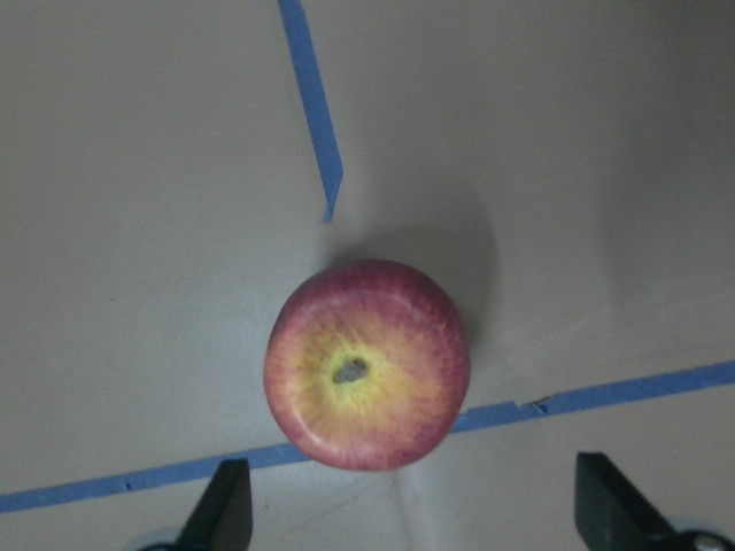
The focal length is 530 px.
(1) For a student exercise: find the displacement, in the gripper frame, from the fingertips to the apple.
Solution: left: 1.3 cm, up: 2.7 cm and forward: 0.8 cm
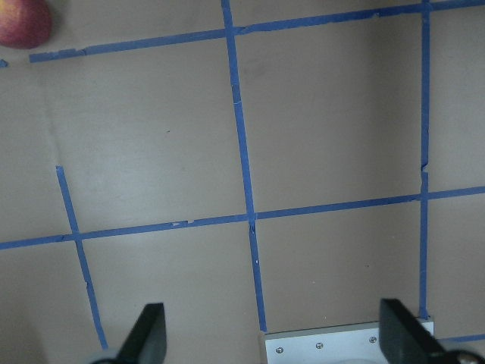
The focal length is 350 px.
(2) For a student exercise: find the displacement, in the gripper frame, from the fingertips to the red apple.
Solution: left: 24.7 cm, up: 20.6 cm and forward: 24.0 cm
